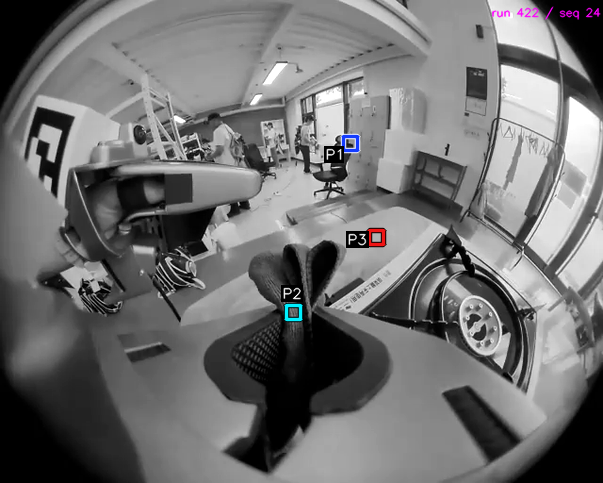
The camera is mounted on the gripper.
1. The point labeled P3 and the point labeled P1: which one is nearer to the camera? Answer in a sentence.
That's the point labeled P3.
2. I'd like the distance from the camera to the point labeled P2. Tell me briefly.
Estimated at 0.08 m.
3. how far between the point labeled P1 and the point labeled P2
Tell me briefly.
Straight line: 3.24 m.
